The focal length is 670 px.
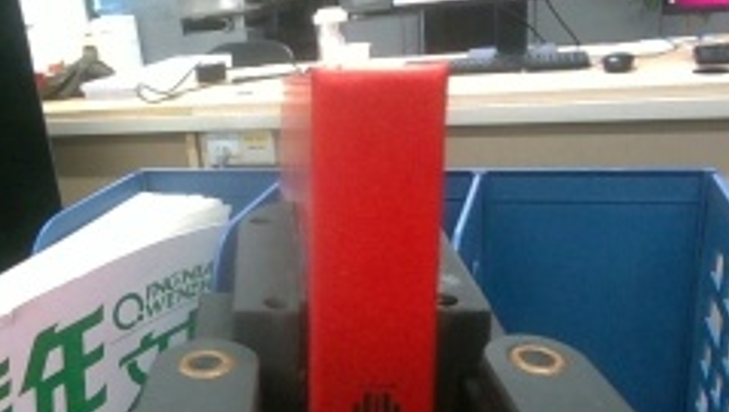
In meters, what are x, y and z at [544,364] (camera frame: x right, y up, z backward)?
(0.020, -0.018, -0.077)

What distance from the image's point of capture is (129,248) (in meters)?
0.253

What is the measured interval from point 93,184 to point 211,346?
5.889ft

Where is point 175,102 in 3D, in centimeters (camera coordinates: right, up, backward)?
(-47.6, 26.1, -162.1)

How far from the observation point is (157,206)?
0.300 metres

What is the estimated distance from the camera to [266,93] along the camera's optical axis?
163.6cm

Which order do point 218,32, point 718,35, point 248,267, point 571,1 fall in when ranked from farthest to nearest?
point 218,32
point 571,1
point 718,35
point 248,267

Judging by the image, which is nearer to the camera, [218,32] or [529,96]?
[529,96]

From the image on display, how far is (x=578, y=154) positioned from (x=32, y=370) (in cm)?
132.6

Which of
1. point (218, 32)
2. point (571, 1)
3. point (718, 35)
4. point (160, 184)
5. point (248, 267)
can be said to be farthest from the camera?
point (218, 32)

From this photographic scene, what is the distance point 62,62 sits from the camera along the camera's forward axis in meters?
1.904

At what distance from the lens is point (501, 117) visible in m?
1.405

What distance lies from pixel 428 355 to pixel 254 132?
1505mm

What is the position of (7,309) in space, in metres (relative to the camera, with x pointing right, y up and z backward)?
(-0.119, -0.035, -0.208)

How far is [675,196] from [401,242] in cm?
22.9

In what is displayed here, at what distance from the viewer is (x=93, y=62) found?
1918mm

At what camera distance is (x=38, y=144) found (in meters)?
1.378

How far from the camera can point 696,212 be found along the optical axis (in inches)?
10.56

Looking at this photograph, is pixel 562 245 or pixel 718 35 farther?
pixel 718 35

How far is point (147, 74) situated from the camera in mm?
1842

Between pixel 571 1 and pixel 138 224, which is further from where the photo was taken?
pixel 571 1

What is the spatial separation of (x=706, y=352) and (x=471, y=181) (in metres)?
0.105

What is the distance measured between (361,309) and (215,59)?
1996mm
